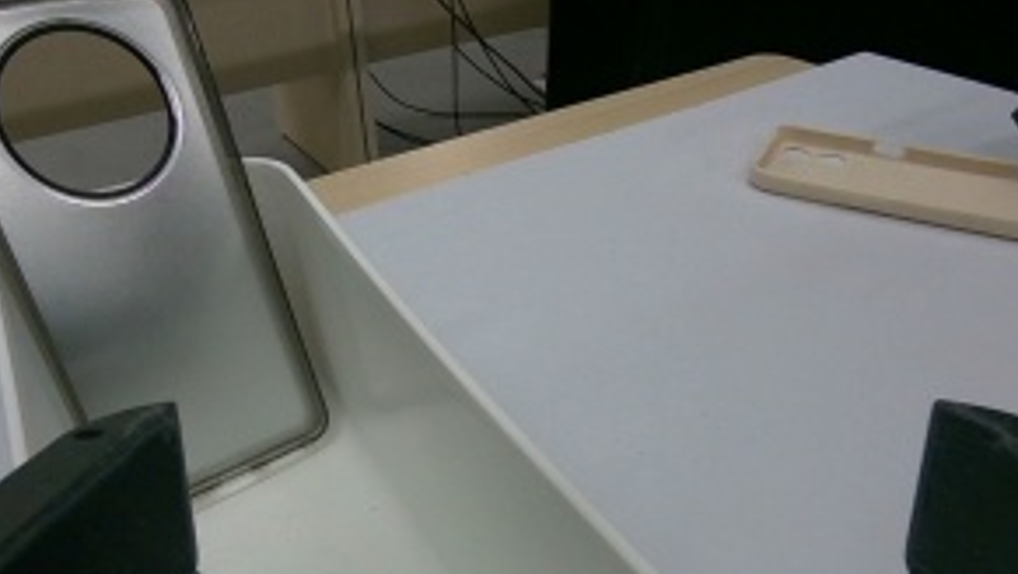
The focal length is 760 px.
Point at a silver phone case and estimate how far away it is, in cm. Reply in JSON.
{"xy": [148, 274], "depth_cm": 25.0}
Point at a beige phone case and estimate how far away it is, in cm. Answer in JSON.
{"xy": [998, 197], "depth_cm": 42.9}
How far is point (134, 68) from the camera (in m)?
1.475
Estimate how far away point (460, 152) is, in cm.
54.8
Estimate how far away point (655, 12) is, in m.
1.433
